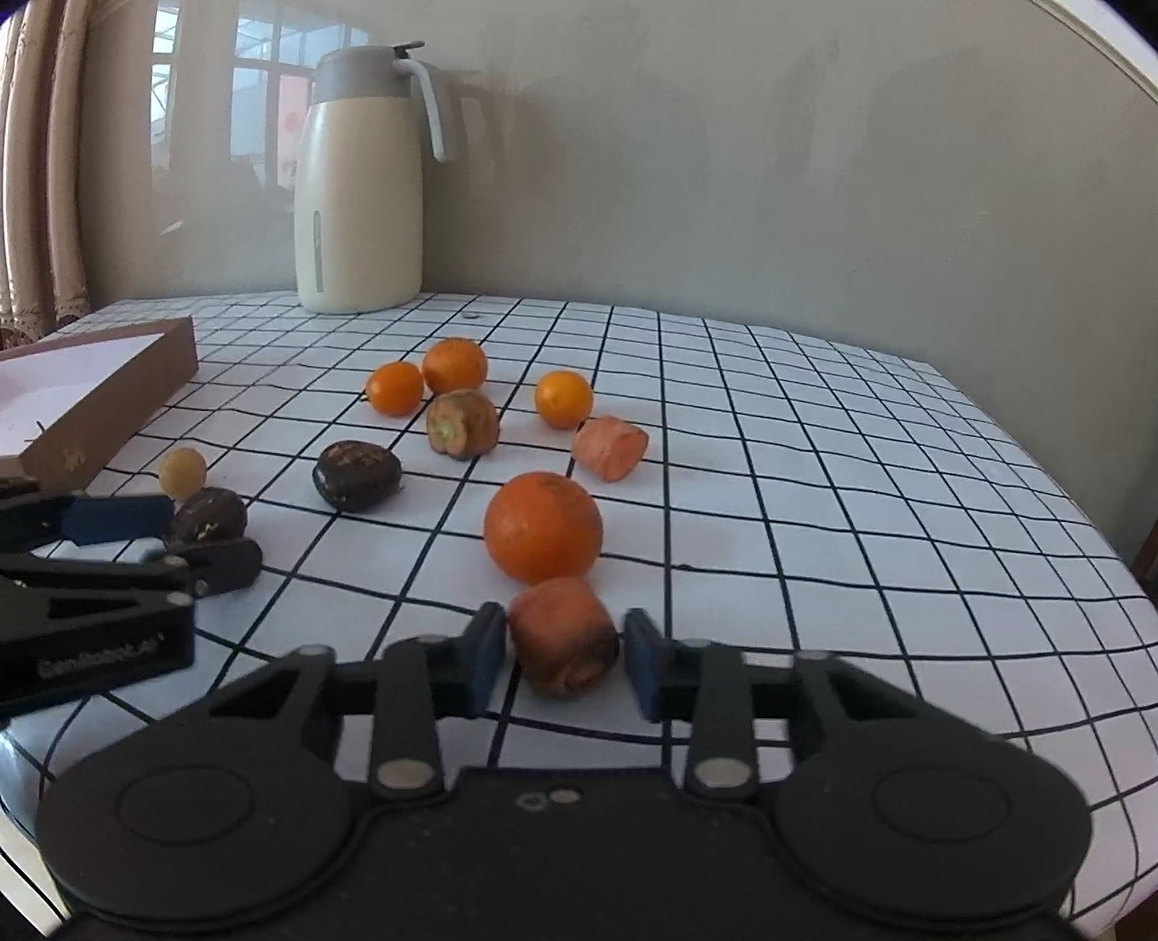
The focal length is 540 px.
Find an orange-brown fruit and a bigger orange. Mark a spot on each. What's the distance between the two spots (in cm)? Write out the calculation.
Orange-brown fruit: at (564, 635), depth ≈ 13.2 cm
Bigger orange: at (541, 524), depth ≈ 18.2 cm
Offset across the image ≈ 2.6 cm
Depth offset = 18.2 - 13.2 = 5.0 cm
Straight-line distance = sqrt(offset across the image^2 + depth offset^2) = sqrt(2.6^2 + 5.0^2) = 5.6 cm
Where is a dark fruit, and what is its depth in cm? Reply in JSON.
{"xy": [355, 475], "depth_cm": 21.8}
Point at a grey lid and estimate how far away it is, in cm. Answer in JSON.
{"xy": [363, 70], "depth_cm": 35.7}
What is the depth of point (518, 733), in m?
0.144
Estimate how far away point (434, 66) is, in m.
0.434
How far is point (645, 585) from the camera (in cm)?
20.2
